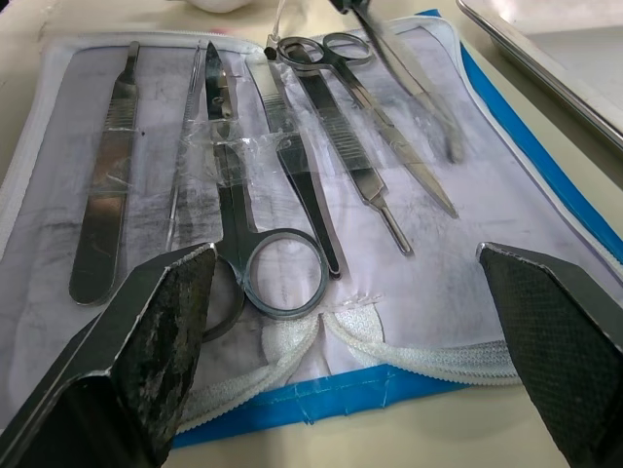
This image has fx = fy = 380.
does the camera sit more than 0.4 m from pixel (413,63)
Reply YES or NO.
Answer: NO
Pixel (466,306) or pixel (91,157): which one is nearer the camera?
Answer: pixel (466,306)
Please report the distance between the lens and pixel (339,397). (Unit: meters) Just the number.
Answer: 0.08
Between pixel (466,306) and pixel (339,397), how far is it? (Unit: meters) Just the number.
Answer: 0.04
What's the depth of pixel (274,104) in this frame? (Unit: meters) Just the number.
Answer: 0.15
